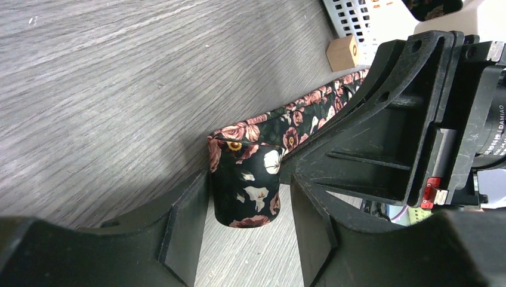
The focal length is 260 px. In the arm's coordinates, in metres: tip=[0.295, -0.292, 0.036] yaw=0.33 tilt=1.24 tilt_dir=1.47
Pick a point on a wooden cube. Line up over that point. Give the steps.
Wooden cube: pixel (343, 55)
Where the gripper would land: (219, 176)
Offset right in the image ≈ 0.181 m
Offset up in the image ≈ 0.153 m
Image right, in the arm's axes = (cos(yaw), sin(yaw)) = (cos(0.33), sin(0.33)) = (0.946, 0.324)
Image up, in the arm's axes = (-sin(yaw), cos(yaw)) = (-0.324, 0.946)
Move = offset right × image right + offset up × image up = 0.181 × (0.946, 0.324) + 0.153 × (-0.324, 0.946) = (0.122, 0.203) m
Goal = tip + move = (0.295, -0.292) + (0.122, 0.203) = (0.417, -0.089) m
Length of the move = √(0.122² + 0.203²) = 0.237 m
Lined up before moving (within 0.02 m)? 0.237 ≥ 0.02, so no
